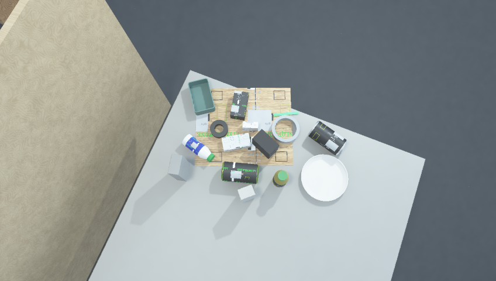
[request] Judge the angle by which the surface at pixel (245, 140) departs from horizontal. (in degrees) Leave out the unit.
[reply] 0
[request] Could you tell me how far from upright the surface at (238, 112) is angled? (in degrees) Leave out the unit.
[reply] 89
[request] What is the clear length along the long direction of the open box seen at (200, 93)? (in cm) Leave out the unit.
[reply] 11
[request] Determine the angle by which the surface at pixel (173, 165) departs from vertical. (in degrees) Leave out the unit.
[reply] 90
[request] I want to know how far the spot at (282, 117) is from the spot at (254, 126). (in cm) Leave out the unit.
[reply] 11
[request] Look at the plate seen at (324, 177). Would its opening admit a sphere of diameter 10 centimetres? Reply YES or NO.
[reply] YES.
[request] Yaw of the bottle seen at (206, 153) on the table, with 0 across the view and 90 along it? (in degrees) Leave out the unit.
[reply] 37
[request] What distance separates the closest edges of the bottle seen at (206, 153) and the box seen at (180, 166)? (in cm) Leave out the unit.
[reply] 4
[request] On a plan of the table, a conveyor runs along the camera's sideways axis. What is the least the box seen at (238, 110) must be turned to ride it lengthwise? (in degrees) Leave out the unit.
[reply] 81
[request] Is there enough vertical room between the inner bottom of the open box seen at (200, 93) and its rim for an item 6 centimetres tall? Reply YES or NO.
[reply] NO.
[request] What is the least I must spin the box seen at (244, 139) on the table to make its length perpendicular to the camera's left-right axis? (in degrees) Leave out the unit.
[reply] 79
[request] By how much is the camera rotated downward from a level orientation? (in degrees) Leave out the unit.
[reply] 76
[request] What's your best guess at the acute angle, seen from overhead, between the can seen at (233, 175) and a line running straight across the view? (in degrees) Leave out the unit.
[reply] 5
